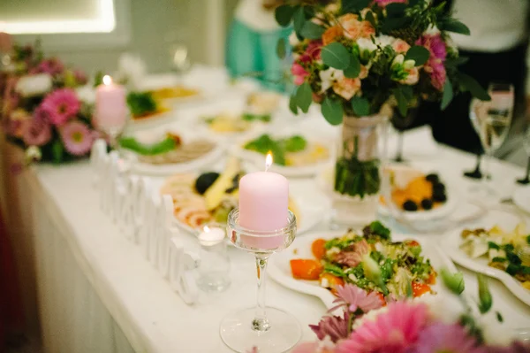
dist the wine glass at (492,126) to the white plate at (325,295):
19.6 inches
sensor-to-glass vase distance:
46.1 inches
the wine glass at (492,126)/the appetizer platter at (347,264) closer to camera:
The appetizer platter
pixel (32,140) z-depth:
56.7 inches
depth reading for the white plate at (325,295):
38.7 inches
pixel (276,228) distance from viewpoint:
34.8 inches
est. distance the appetizer platter at (347,264) to the glass vase at (359,169):
8.7 inches
pixel (398,221) z distance from camera:
46.8 inches
